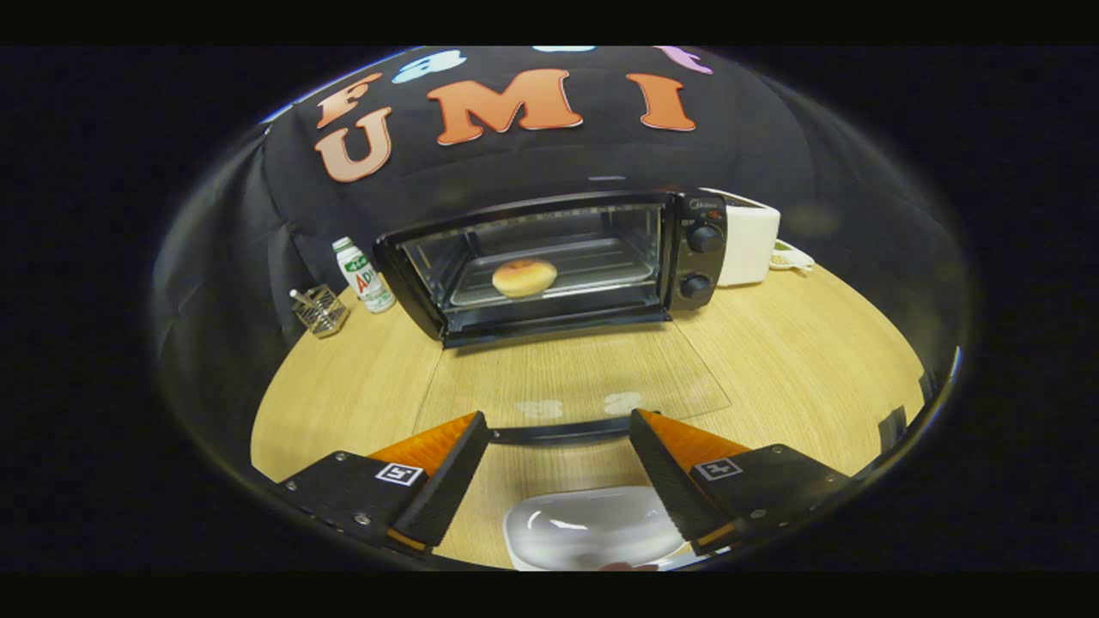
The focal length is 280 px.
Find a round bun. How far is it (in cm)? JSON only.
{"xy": [524, 277], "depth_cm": 29.5}
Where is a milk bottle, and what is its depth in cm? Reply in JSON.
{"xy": [363, 275], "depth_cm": 43.1}
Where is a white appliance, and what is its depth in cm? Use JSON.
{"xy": [749, 240], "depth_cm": 29.1}
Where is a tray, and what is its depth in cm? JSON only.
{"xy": [601, 266], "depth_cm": 33.0}
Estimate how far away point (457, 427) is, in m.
0.130
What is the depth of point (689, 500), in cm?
6.5
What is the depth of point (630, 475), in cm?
18.7
